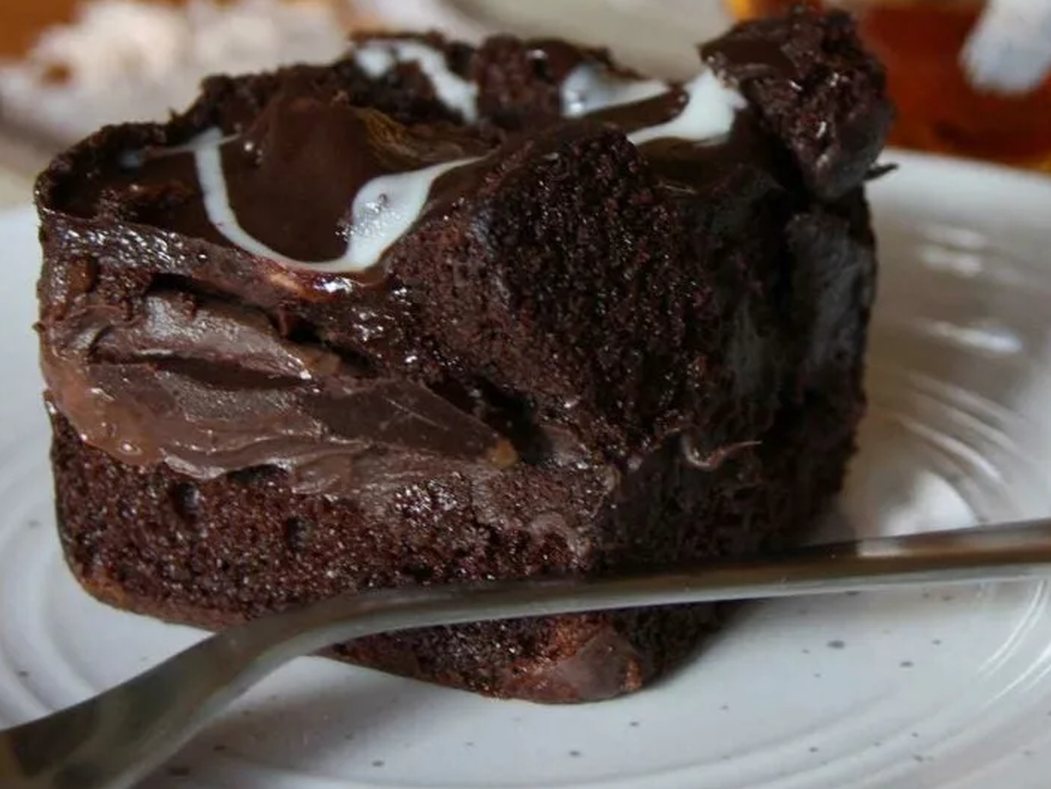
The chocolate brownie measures 8.0cm across.
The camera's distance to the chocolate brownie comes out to 27.6cm.
